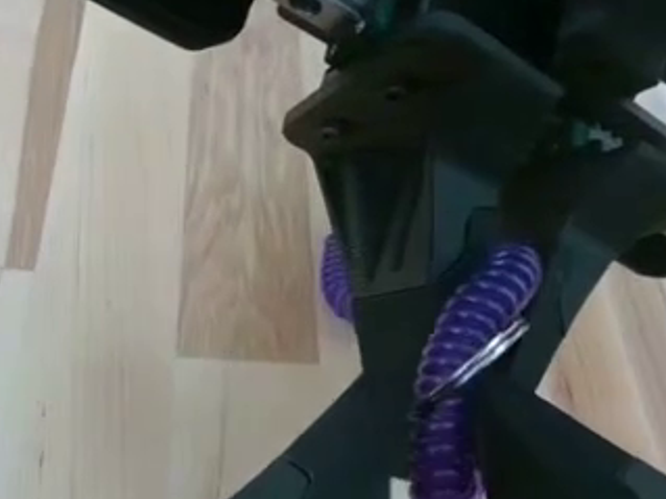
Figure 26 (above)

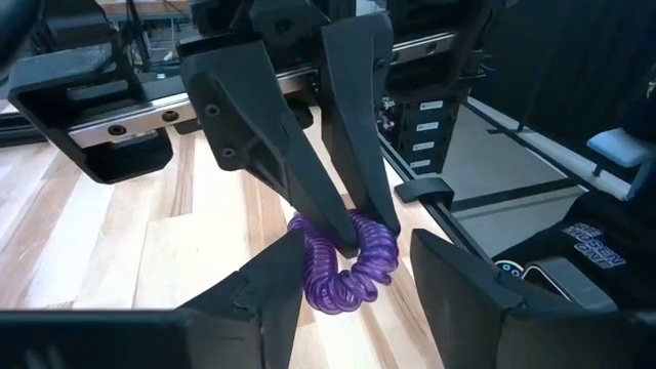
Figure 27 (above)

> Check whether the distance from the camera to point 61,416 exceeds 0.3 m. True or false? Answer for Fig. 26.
false
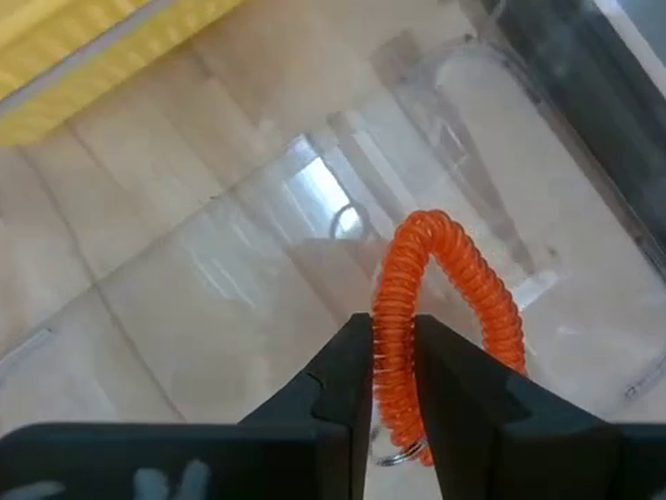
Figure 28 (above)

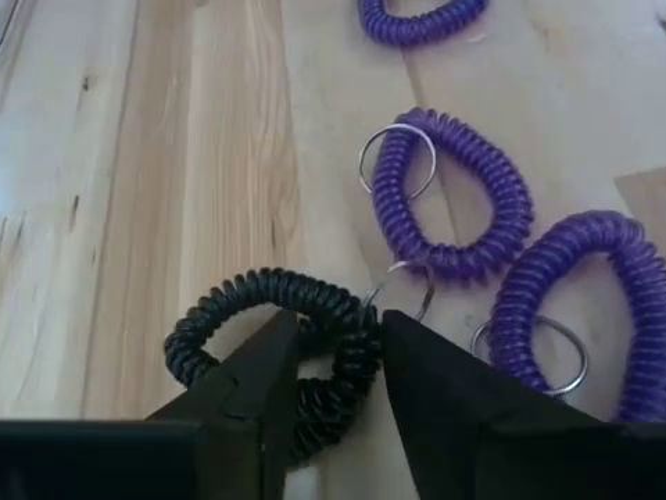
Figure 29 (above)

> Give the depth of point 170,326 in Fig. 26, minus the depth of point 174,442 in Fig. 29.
0.182 m
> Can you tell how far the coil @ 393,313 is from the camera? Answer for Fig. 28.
0.108 m
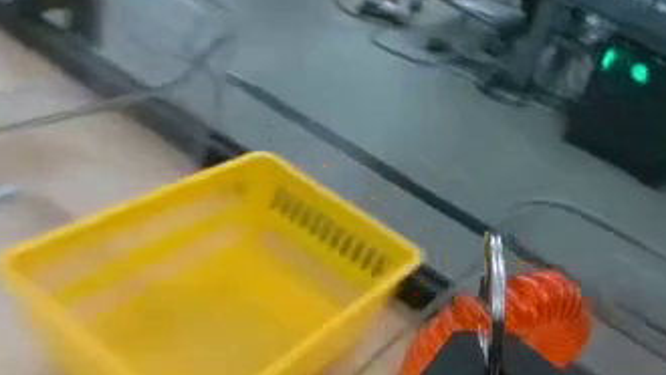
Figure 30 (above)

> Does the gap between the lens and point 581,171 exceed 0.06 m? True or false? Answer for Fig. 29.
true
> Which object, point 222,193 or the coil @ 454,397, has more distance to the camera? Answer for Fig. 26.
point 222,193
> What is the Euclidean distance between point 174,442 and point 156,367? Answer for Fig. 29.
0.108 m
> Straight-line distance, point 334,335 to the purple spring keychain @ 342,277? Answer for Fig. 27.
0.161 m
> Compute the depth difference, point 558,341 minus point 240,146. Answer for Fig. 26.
-0.137 m
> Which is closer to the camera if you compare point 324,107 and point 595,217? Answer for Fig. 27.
point 324,107
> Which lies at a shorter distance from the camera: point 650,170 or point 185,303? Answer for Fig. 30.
point 185,303
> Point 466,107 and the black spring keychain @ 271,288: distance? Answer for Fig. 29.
0.088 m
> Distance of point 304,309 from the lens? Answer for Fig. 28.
0.157 m
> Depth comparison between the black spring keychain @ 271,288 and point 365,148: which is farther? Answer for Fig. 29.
point 365,148
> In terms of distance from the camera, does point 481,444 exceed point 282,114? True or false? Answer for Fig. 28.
false
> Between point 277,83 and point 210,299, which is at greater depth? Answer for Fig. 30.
point 277,83
